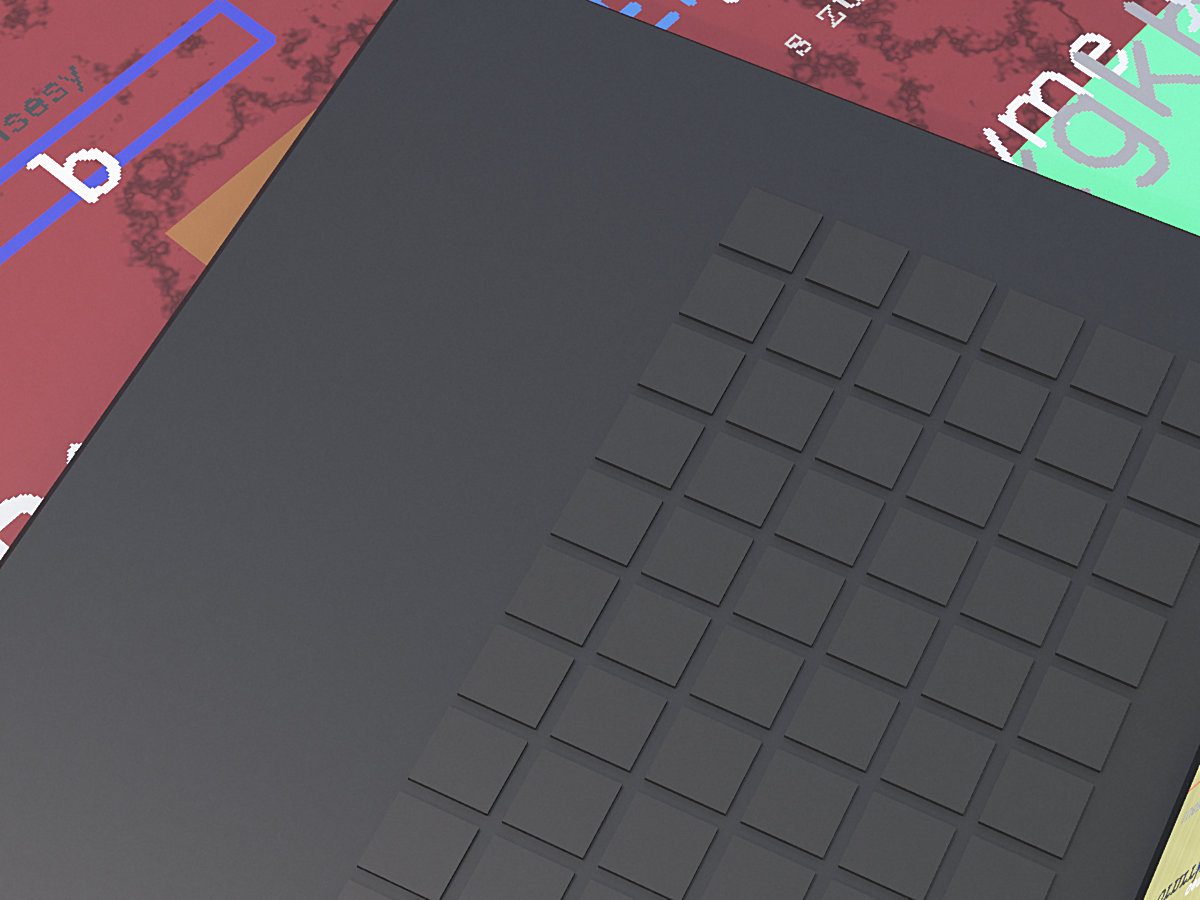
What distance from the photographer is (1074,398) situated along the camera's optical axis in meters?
0.55

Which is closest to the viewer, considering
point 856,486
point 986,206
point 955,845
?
point 955,845

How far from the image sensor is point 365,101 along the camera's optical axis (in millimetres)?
586

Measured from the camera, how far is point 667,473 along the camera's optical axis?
53.8 cm

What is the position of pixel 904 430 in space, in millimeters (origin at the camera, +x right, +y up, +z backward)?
(59, 4, -544)

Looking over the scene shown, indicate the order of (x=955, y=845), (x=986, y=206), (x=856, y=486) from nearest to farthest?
(x=955, y=845), (x=856, y=486), (x=986, y=206)

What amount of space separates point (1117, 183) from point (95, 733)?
0.24 metres

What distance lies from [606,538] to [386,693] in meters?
0.05

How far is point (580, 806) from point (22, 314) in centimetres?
16.2

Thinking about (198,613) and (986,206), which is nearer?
(198,613)

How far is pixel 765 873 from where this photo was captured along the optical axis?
19.45 inches

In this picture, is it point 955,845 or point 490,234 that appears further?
point 490,234

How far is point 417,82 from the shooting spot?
0.59 m

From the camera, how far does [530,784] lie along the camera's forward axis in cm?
50.2

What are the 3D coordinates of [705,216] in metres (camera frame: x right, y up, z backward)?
(0.022, 0.048, -0.572)

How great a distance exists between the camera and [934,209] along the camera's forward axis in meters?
0.57

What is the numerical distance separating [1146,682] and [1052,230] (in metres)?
0.10

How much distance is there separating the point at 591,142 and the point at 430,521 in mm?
97

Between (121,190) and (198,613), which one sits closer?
(198,613)

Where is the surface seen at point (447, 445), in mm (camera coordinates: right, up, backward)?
(-29, 1, -541)

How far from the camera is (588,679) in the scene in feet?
1.69

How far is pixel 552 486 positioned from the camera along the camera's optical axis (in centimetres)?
53.7

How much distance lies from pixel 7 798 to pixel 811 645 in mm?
148
